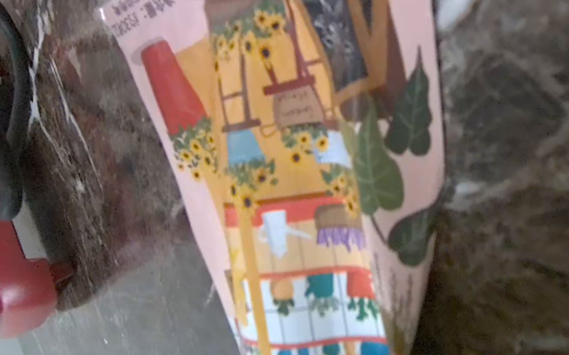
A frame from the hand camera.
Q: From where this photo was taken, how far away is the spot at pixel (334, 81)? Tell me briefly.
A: Its depth is about 3.6 in.
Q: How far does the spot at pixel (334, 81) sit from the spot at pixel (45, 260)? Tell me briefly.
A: It's about 11.6 in.
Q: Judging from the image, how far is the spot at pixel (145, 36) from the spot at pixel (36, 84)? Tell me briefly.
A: Around 7.2 in, point to point.
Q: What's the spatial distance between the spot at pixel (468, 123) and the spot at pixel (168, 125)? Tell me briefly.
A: It comes to 4.3 in.
